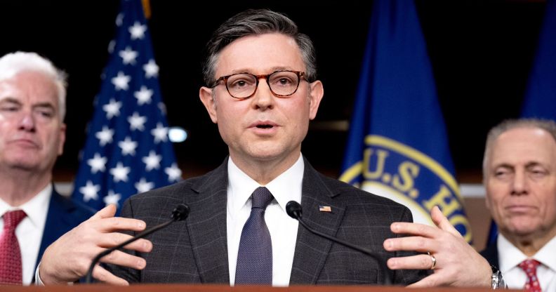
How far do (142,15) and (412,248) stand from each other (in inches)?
156

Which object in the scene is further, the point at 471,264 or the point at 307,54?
the point at 307,54

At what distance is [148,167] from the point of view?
7020mm

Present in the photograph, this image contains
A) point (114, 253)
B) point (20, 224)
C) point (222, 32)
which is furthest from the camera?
point (20, 224)

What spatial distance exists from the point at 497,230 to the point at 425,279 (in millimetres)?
3354

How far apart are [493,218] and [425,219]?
37 cm

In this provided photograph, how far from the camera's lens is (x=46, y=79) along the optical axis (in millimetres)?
6262

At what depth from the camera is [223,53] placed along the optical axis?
437 cm

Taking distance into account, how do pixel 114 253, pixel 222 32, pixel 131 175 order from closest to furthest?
1. pixel 114 253
2. pixel 222 32
3. pixel 131 175

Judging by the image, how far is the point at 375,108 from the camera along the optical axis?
22.3 feet

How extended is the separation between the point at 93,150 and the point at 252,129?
9.86ft

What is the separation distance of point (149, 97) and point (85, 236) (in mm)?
3526

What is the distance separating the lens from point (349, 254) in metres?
3.93

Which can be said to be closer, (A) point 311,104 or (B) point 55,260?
(B) point 55,260

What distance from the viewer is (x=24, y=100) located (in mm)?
6086

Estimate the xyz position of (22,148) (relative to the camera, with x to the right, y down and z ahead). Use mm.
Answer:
(-1037, 10, 5902)

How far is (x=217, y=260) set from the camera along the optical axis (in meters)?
3.89

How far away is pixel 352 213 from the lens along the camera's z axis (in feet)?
13.7

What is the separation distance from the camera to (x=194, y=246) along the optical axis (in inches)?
157

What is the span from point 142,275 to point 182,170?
16.7ft

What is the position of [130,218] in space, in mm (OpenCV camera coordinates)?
(-396, 195, 3889)

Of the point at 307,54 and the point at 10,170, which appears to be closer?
the point at 307,54

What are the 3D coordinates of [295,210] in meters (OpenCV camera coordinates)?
(0.04, 0.16, 3.54)
